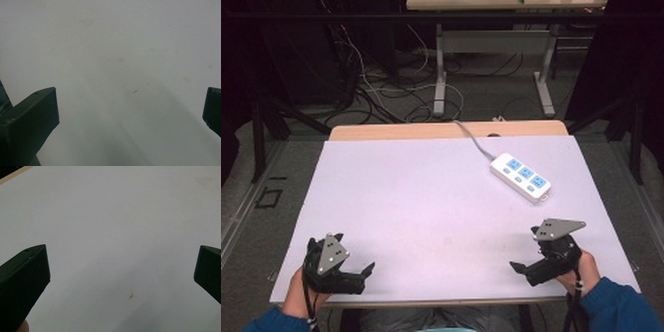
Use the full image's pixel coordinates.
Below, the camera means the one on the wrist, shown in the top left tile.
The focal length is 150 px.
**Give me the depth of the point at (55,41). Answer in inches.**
Around 8.5in.

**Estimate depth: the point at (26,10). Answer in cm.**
The point at (26,10) sits about 25.0cm away.

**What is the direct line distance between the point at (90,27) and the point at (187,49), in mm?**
That's roughly 147mm.

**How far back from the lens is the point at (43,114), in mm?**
About 77mm.

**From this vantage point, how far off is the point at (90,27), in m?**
I'd estimate 0.231m.

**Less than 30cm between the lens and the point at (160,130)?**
yes

